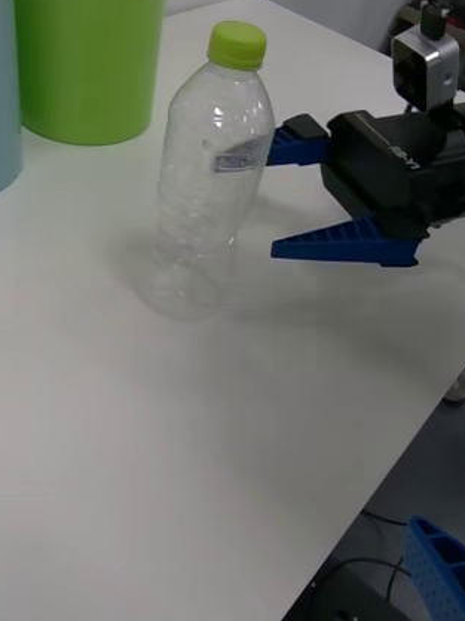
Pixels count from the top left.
Operator: what is distance of the surface at (15, 545) to the camera
Robot: 12.0 inches
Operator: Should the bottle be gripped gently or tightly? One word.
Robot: Gently
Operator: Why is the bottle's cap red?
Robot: The cap isn't red; it's yellow-green.
Operator: Along the viewing direction, how far away is the bottle seen at (205, 180)?
Robot: 14.4 inches
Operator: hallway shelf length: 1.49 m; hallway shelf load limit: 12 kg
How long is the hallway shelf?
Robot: 1.49 m
Operator: Could you check which is nearer to the camera, the surface at (155, 17) or the surface at (226, 452)?
Robot: The surface at (226, 452)
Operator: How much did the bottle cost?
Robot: The photo can't show what the bottle cost.
